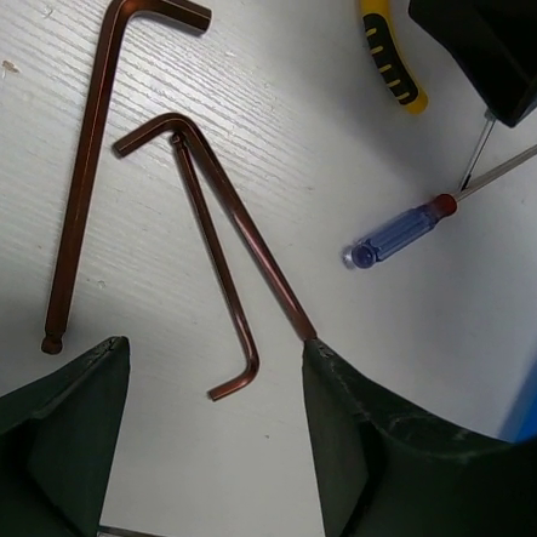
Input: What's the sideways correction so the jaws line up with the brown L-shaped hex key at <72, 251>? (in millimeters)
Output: 72 mm to the left, roughly.
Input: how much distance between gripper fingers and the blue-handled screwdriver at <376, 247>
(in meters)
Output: roughly 0.163 m
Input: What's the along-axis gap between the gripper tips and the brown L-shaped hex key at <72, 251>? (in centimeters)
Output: 8.0 cm ahead.
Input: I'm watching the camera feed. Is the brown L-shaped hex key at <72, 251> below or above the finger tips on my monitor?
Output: The brown L-shaped hex key at <72, 251> appears above the finger tips in the shot.
